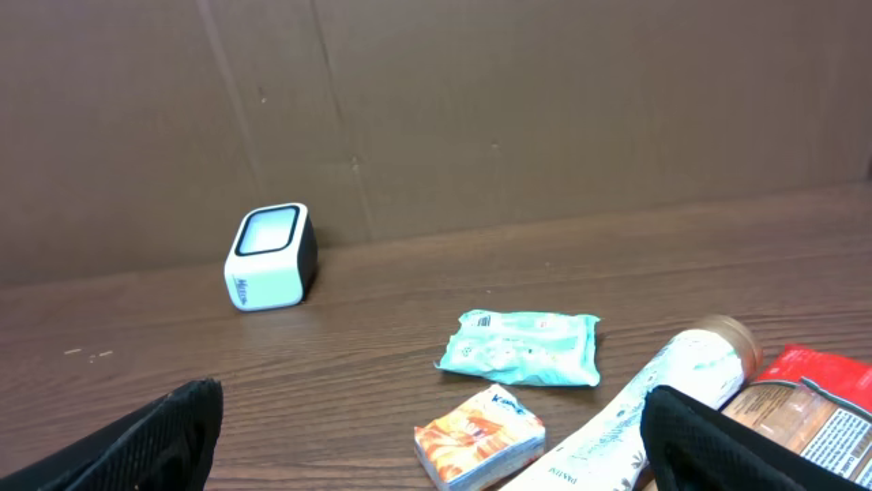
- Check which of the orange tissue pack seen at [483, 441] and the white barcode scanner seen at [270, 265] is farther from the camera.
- the white barcode scanner
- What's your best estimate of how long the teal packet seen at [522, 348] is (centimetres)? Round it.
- 12cm
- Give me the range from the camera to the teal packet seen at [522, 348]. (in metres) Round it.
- 0.35m
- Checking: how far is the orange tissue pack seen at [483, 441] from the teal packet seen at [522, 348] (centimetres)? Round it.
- 10cm
